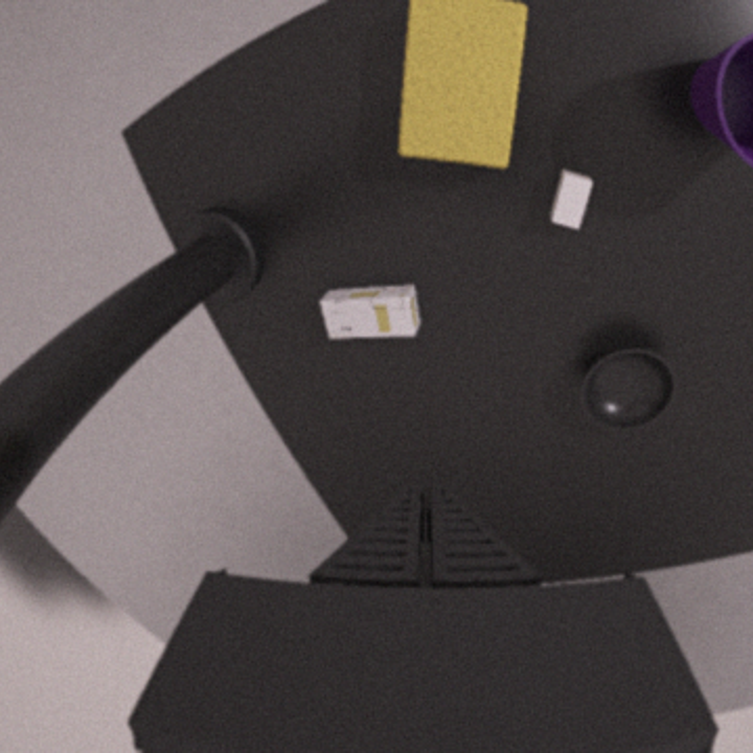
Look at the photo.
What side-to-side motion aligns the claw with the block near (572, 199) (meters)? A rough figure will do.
right by 0.10 meters
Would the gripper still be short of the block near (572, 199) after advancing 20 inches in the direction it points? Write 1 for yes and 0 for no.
0
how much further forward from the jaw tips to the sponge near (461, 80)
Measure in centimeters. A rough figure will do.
about 18 centimeters
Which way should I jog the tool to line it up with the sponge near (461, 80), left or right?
right
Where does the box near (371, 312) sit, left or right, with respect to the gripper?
left
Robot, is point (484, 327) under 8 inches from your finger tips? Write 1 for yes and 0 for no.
0
